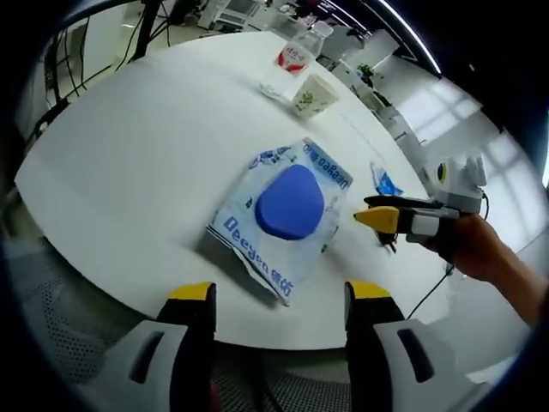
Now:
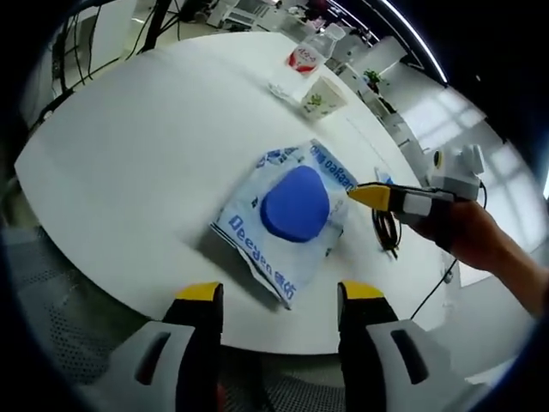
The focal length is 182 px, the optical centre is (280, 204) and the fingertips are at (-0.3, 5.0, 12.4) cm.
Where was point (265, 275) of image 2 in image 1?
[261, 274]
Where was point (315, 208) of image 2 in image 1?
[309, 205]
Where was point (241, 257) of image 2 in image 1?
[237, 257]
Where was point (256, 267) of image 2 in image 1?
[253, 266]
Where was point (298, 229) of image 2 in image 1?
[293, 227]
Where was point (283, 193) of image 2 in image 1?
[277, 193]
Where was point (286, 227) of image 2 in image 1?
[281, 226]
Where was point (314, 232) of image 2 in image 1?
[309, 229]
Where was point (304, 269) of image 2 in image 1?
[301, 266]
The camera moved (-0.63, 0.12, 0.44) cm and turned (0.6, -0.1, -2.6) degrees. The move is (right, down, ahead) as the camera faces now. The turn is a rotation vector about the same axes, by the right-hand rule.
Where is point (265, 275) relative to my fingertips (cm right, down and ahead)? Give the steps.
Match in image 1: (261, 274)
Lens distortion: small
With the camera's turn undone = (261, 274) rotated by (-0.6, 0.1, 2.6) degrees = (258, 275)
Disparity in x = 258 - 265 = -7 px, too small to triangulate
Depth ≈ 14.1 cm
Right of the camera ≈ -1.3 cm
Down from the camera ≈ 5.8 cm
From the fingertips = (right, down, depth) - fingertips = (-1.3, 5.8, 14.1) - (-0.3, 5.0, 12.4) = (-1.0, 0.8, 1.7) cm
Between the fingers? no
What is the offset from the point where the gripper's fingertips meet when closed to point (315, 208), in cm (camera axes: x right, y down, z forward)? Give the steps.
Match in image 1: (309, 205)
Lens distortion: small
With the camera's turn undone = (309, 205) rotated by (-0.6, 0.1, 2.6) degrees = (309, 208)
Disparity in x = 309 - 315 = -6 px, too small to triangulate
Depth ≈ 21.9 cm
Right of the camera = (x - centre x) · depth / focal length = (315 - 280) · 21.9 / 182 = 4.2 cm
Down from the camera = (y - centre y) · depth / focal length = (208 - 204) · 21.9 / 182 = 0.5 cm
From the fingertips = (right, down, depth) - fingertips = (4.2, 0.5, 21.9) - (-0.3, 5.0, 12.4) = (4.5, -4.5, 9.5) cm
Between the fingers? no
